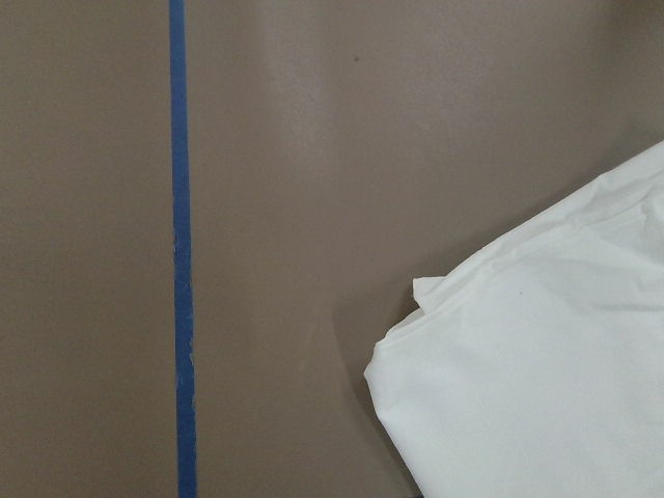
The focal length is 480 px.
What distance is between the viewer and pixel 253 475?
10.22 inches

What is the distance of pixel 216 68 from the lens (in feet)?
1.040

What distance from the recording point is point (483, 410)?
276mm

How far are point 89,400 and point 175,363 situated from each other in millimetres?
48

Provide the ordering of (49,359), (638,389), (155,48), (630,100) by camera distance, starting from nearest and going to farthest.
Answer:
(49,359) < (638,389) < (155,48) < (630,100)

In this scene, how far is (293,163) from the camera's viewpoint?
30.7 cm

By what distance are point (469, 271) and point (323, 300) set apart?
0.092m

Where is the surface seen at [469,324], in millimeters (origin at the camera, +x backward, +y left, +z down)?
(-285, -81, 43)

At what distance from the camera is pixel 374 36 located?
0.338m

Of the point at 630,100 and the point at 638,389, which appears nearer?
the point at 638,389

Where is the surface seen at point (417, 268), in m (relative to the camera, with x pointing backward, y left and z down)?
(-0.300, -0.053, 0.010)

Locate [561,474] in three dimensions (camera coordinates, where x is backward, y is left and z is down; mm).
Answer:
(-272, -130, 126)

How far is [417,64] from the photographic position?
0.337 metres

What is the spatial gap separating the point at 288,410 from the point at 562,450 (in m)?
0.158

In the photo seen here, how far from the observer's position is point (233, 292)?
283 mm

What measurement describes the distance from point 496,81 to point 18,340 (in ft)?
1.124

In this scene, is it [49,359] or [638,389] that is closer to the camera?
[49,359]

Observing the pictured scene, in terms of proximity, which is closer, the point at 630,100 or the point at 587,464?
the point at 587,464

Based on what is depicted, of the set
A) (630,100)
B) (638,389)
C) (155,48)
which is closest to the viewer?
(638,389)

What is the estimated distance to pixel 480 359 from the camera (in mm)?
282

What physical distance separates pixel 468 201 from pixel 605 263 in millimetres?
96

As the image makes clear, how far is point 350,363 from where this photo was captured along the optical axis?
0.920 ft

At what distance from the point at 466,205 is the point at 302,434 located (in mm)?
174
